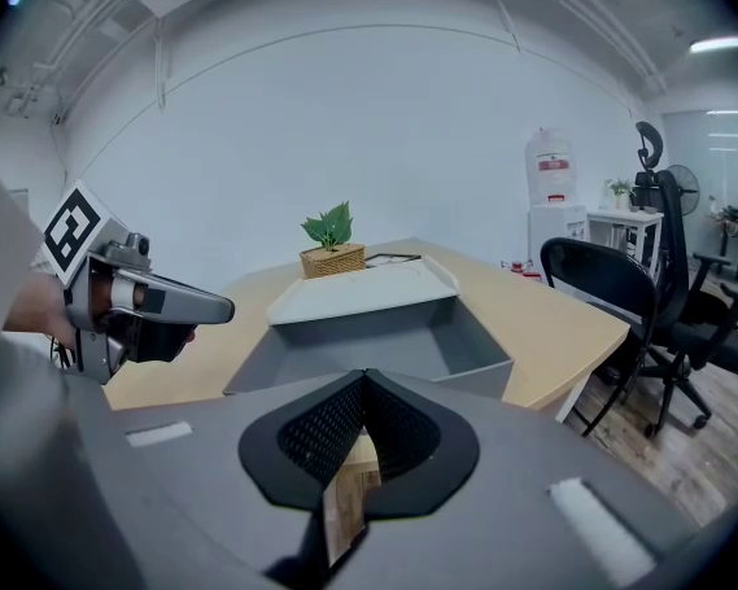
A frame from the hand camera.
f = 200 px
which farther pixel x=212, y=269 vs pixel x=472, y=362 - pixel x=212, y=269
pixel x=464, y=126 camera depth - 82.9 cm
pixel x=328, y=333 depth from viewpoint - 24.9 cm
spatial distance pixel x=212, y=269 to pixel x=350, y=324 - 123.9 cm
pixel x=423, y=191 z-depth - 96.3 cm
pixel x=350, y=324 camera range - 24.3 cm
